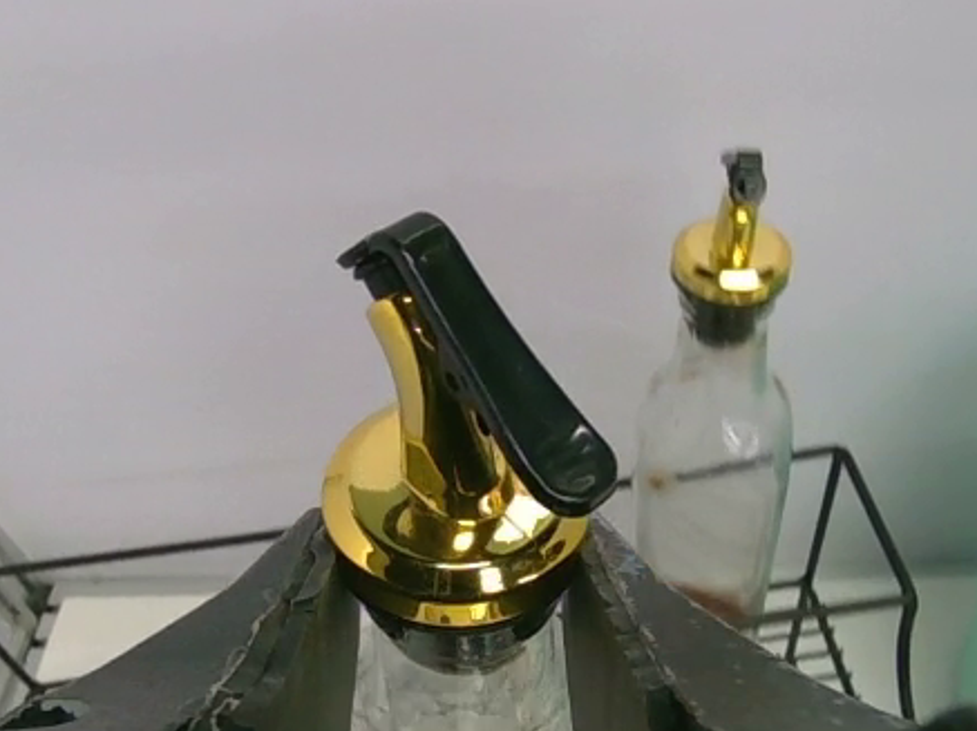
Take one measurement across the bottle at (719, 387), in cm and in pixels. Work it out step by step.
Real size ~ 4.4 cm
Edge pixels: (651, 382), (783, 392)
Size in pixels = sqrt((783 - 651)**2 + (392 - 382)**2) = 132 px
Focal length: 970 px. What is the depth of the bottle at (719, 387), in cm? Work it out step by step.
Distance from the camera = focal length * real size / size in pixels = 970 * 4.4 / 132 = 32.3 cm
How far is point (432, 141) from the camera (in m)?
0.46
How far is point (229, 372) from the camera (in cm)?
57.4
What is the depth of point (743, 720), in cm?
7.0
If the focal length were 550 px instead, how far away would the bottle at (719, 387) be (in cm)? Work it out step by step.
Distance from the camera = focal length * real size / size in pixels = 550 * 4.4 / 132 = 18.3 cm
